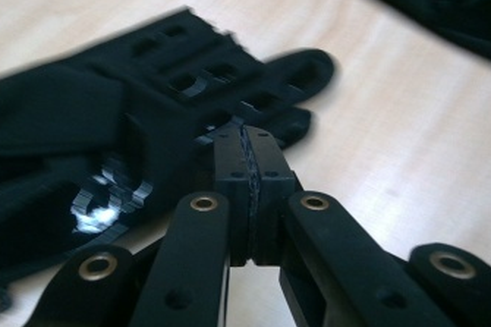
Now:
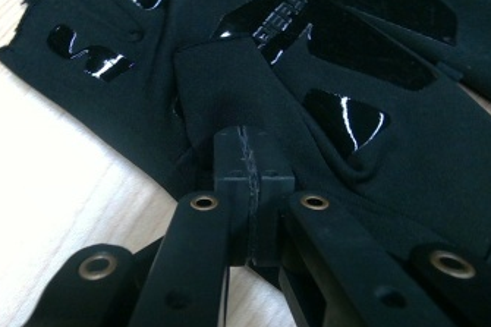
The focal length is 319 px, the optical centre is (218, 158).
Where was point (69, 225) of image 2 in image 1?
hidden
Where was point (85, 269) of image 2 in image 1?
on the gripper
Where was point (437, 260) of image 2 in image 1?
on the gripper
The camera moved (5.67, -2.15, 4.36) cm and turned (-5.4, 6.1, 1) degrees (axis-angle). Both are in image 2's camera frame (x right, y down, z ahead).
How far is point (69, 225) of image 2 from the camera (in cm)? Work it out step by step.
In image 1: hidden, so can't triangulate
Depth: about 11.1 cm
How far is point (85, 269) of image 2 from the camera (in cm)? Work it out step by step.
In image 1: it moves with the camera, so can't triangulate
Depth: about 6.0 cm
